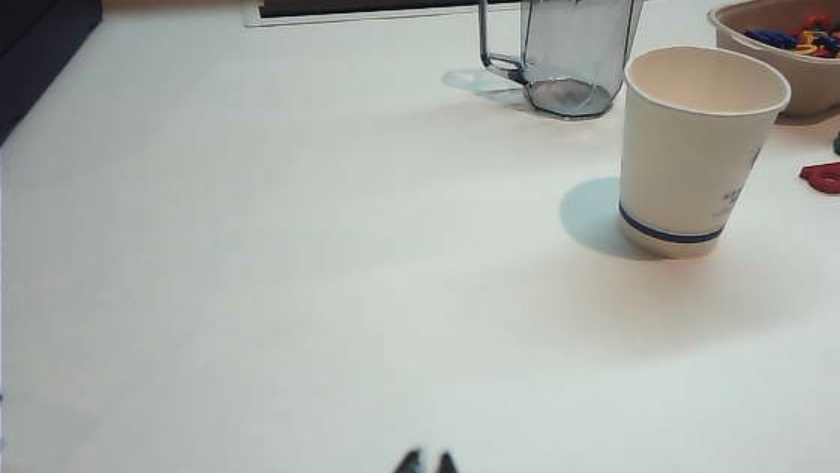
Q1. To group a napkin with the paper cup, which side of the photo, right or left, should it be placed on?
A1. right

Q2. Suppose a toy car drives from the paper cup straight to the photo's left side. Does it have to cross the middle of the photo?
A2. yes

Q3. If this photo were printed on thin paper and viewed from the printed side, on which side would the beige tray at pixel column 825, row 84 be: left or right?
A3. right

